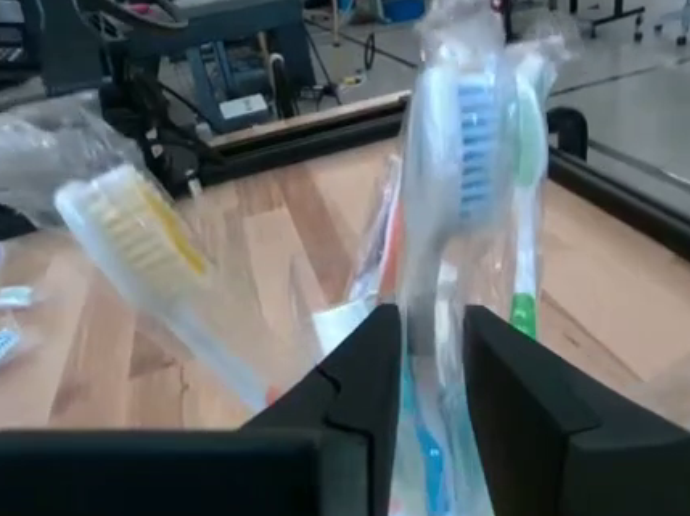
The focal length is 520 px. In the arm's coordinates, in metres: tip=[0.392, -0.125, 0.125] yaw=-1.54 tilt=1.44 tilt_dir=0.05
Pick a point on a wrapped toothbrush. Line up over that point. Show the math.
Wrapped toothbrush: pixel (465, 124)
Going straight down, the gripper lands at: (431, 325)
Error right in the picture ≈ 0.011 m
Error up in the picture ≈ 0.005 m
Picture right, in the arm's axes = (cos(yaw), sin(yaw)) = (cos(-1.54), sin(-1.54)) = (0.031, -1.000)
Picture up, in the arm's axes = (-sin(yaw), cos(yaw)) = (1.000, 0.031)
Move = error right × picture right + error up × picture up = 0.011 × (0.031, -1.000) + 0.005 × (1.000, 0.031) = (0.005, -0.011) m
Goal = tip + move = (0.392, -0.125) + (0.005, -0.011) = (0.397, -0.136) m
Distance to move = √(0.005² + (-0.011)²) = 0.012 m
Lined up to begin with (within 0.02 m)? 0.012 < 0.02, so yes
